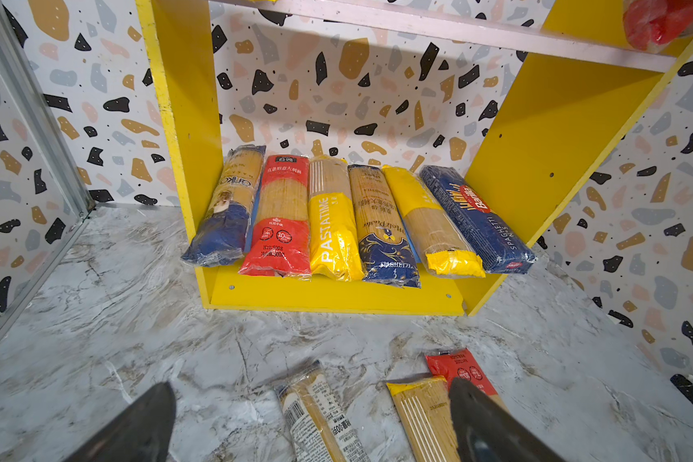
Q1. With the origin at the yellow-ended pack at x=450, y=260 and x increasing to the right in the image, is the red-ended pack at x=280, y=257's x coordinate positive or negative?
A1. negative

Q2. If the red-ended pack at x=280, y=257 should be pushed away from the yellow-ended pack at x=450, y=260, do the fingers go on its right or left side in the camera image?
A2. right

